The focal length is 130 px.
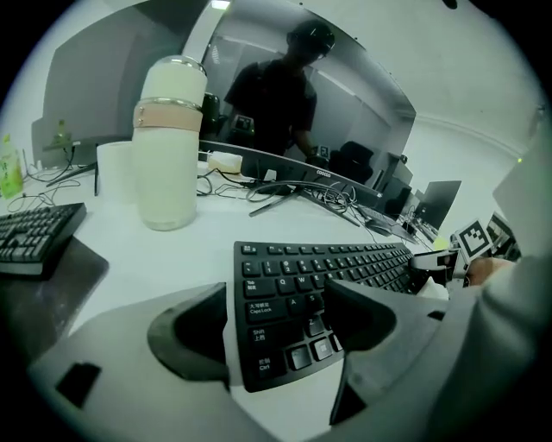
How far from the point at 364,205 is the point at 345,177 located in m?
0.390

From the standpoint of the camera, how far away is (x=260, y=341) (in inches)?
3.19

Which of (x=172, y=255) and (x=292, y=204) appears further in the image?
(x=292, y=204)

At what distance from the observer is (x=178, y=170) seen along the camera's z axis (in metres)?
0.118

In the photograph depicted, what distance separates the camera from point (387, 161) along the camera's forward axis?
1.087 ft

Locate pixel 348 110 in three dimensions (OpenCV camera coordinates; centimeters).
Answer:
(16.3, -25.2, 22.4)

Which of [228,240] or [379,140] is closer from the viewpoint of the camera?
[228,240]

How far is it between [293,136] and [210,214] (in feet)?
0.719

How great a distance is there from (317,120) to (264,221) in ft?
0.781

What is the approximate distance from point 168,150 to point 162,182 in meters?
0.034

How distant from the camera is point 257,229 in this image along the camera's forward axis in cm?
21.6

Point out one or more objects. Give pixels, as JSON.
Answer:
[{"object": "keyboard", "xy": [345, 259]}]

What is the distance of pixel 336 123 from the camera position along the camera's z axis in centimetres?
23.8

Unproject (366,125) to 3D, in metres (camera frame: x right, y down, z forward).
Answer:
(0.229, -0.245, 0.252)

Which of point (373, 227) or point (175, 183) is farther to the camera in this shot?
point (373, 227)

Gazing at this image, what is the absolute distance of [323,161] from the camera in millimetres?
283

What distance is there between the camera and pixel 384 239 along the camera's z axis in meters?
0.342

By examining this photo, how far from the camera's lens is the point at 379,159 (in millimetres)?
321
